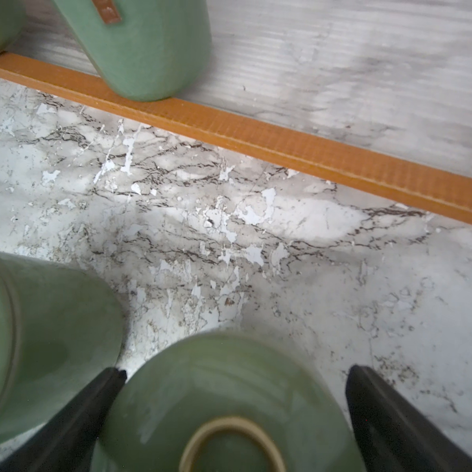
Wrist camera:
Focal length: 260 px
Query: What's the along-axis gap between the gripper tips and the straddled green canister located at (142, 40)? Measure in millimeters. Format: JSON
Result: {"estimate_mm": 93}
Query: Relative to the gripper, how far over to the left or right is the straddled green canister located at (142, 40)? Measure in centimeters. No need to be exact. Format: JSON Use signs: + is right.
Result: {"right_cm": -5}
